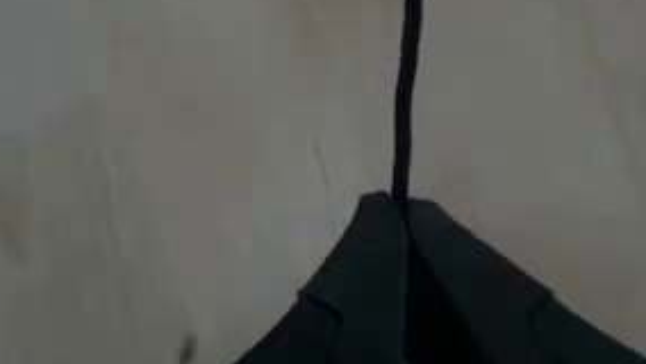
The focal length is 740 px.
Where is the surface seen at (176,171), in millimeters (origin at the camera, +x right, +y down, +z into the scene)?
(-29, -2, 146)

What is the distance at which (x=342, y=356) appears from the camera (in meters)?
0.064

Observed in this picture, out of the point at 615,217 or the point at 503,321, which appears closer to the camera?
the point at 503,321

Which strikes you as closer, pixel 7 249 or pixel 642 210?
pixel 642 210

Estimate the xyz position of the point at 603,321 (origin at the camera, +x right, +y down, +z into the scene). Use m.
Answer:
(0.047, 0.023, 0.125)

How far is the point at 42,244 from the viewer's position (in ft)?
0.491

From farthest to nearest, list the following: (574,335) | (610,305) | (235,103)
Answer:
1. (235,103)
2. (610,305)
3. (574,335)

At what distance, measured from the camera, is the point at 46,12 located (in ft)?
0.520

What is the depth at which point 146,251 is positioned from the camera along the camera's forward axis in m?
0.145

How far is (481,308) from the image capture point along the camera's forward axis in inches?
2.88

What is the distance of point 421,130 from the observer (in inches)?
5.38

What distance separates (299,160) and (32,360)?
0.210 ft

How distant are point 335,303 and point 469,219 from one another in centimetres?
6.4

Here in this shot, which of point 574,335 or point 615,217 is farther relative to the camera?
point 615,217

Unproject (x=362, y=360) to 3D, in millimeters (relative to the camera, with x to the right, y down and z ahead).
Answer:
(3, 15, 63)

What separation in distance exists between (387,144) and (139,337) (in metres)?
0.059

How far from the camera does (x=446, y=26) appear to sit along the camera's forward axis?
0.138 m

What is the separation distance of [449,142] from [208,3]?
0.057 m

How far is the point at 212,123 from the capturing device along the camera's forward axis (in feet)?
0.478

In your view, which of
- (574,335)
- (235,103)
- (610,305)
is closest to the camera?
(574,335)

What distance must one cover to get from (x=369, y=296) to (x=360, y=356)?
0.012 meters

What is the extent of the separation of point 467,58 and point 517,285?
0.068 m

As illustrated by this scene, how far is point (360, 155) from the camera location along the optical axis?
138 millimetres
